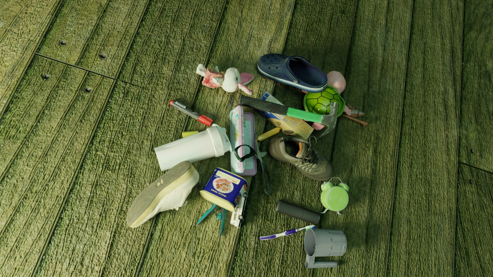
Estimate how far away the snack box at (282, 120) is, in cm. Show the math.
Edges: (260, 98), (309, 137)
Real size across the line of sight ≈ 20.9 cm
Apparent size = √((309 − 260)² + (137 − 98)²) = 63 px
Focal length ≈ 350 px
Depth = focal length × real size / apparent size = 350 × 20.9 / 63 = 116.1 cm
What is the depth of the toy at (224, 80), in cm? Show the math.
Edges: (196, 72), (253, 79)
Real size across the line of sight ≈ 18.8 cm
Apparent size = √((253 − 196)² + (79 − 72)²) = 57 px
Depth = focal length × real size / apparent size = 350 × 18.8 / 57 = 115.4 cm
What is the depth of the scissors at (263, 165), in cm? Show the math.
Edges: (234, 148), (271, 192)
Real size across the line of sight ≈ 17.4 cm
Apparent size = √((271 − 234)² + (192 − 148)²) = 57 px
Depth = focal length × real size / apparent size = 350 × 17.4 / 57 = 106.8 cm
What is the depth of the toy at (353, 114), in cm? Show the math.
Edges: (343, 111), (367, 122)
Real size across the line of sight ≈ 9.5 cm
Apparent size = √((367 − 343)² + (122 − 111)²) = 26 px
Depth = focal length × real size / apparent size = 350 × 9.5 / 26 = 127.9 cm
